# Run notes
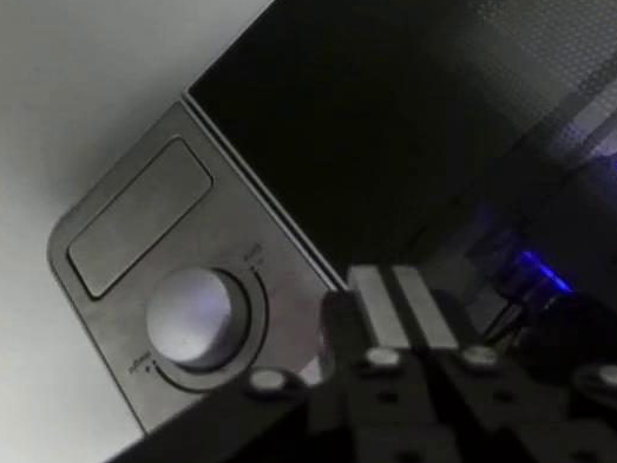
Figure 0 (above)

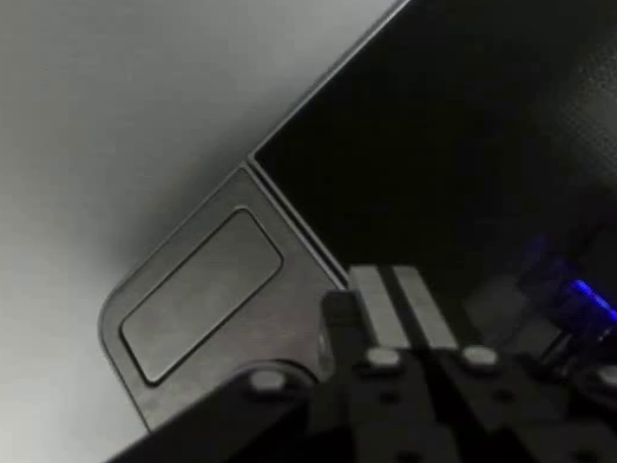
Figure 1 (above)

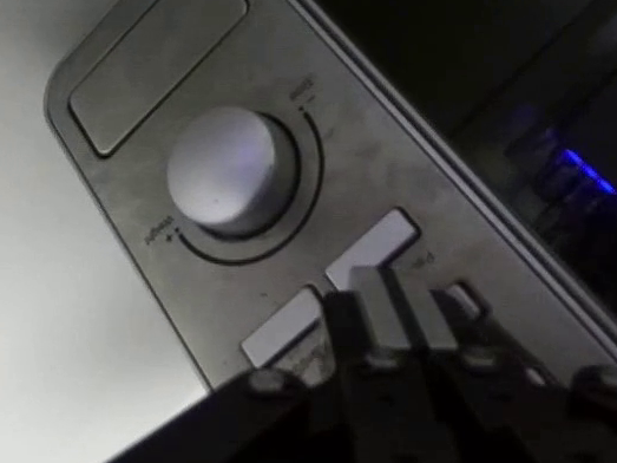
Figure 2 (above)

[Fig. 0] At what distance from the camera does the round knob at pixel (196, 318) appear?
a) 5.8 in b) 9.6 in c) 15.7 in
b) 9.6 in
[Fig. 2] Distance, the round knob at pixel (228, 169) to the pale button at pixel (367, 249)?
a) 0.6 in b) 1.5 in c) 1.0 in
b) 1.5 in
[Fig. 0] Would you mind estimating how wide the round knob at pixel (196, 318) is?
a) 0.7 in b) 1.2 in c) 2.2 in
b) 1.2 in
